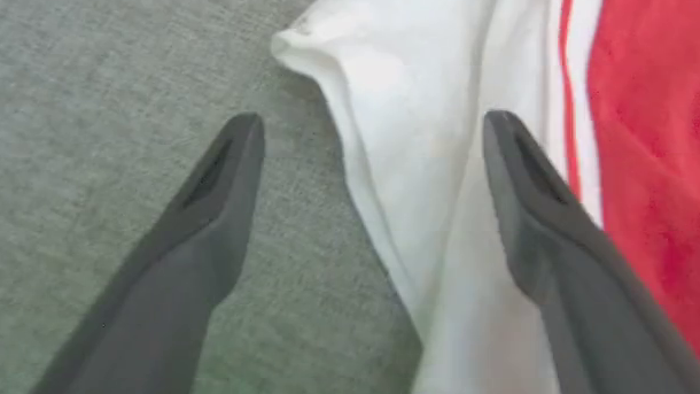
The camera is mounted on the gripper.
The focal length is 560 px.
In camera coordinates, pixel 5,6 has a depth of 0.114 m.
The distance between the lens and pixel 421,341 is 0.111 m.
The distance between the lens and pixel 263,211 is 0.112 m.
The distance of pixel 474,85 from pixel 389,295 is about 0.050 m.
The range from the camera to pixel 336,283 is 0.112 m.
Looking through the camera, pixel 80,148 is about 0.109 m away.
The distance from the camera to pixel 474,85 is 0.125 m.
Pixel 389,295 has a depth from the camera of 0.113 m.
